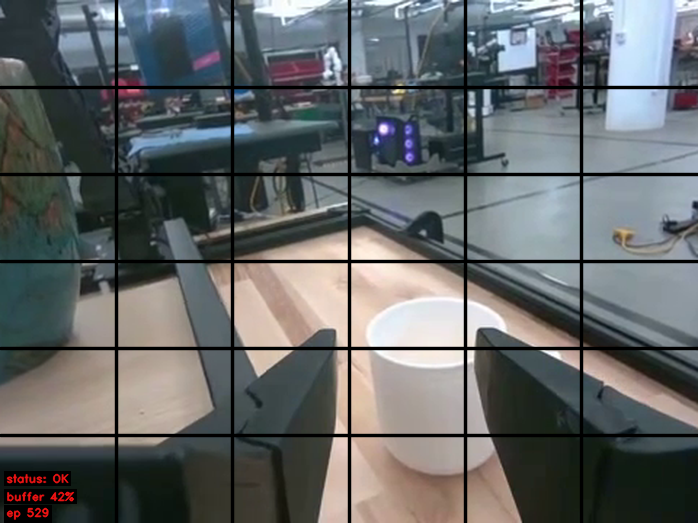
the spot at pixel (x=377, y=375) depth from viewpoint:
1.0 feet
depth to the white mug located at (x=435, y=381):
0.9 feet
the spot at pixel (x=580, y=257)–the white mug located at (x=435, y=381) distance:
9.2 feet
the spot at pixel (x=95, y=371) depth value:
0.6 feet
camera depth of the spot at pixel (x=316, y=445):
0.3 feet
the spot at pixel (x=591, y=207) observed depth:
11.4 feet
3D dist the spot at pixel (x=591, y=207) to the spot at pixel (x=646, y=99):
7.9 feet
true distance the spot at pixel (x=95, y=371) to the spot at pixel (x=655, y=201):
13.4 feet
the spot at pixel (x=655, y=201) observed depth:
11.3 feet
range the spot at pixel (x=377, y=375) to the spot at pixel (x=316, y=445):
0.7 feet
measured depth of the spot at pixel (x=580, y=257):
9.0 feet
